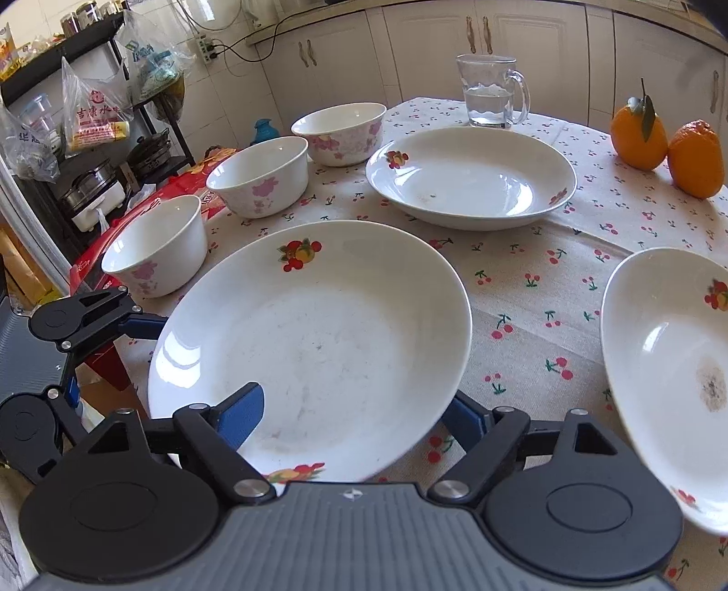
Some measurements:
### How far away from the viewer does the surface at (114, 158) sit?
About 111.9 cm.

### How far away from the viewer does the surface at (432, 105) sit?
About 46.6 cm.

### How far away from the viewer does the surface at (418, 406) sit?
About 14.0 cm.

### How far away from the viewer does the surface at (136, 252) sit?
About 28.5 cm.

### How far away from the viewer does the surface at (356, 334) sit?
About 19.7 cm.

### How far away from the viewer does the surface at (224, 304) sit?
About 22.1 cm.

